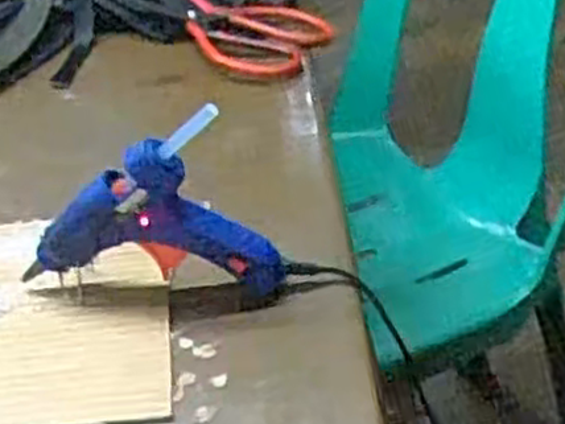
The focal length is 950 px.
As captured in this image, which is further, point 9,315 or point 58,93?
point 58,93

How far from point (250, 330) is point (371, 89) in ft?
2.21

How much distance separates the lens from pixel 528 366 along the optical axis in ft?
3.59

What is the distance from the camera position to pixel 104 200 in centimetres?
49.1

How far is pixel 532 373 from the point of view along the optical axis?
1.10 meters

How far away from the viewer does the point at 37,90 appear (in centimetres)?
74.6

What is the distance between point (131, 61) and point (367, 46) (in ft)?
1.34

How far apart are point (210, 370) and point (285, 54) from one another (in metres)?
0.33

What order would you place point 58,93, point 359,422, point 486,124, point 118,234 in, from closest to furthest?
point 359,422, point 118,234, point 58,93, point 486,124

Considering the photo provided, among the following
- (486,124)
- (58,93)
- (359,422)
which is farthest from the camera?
(486,124)

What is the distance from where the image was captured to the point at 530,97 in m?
1.06

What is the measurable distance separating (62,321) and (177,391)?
86 mm

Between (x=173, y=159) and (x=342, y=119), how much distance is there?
667mm

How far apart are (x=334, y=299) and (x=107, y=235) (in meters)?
0.13

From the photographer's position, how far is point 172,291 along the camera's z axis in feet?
1.73

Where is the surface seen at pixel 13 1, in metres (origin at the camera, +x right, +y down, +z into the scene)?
(-0.227, -0.177, 0.779)

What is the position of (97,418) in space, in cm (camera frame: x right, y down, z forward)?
(-9.0, 9.9, 46.1)

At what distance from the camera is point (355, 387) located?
1.523ft

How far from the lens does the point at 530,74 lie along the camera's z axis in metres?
1.08

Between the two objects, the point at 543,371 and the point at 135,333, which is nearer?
the point at 135,333

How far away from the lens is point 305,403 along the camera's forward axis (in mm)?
460

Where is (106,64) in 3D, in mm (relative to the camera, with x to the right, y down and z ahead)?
(-146, -122, 773)
